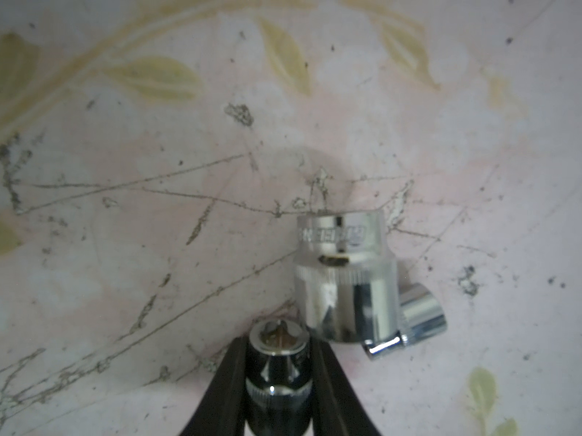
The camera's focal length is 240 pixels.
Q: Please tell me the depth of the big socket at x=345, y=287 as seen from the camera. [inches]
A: 2.7 in.
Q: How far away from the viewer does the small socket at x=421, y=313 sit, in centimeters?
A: 8.8 cm.
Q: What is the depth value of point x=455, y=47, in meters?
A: 0.090 m.
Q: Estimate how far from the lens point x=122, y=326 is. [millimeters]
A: 89 mm.
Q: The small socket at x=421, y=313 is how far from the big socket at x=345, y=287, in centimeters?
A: 3.9 cm.
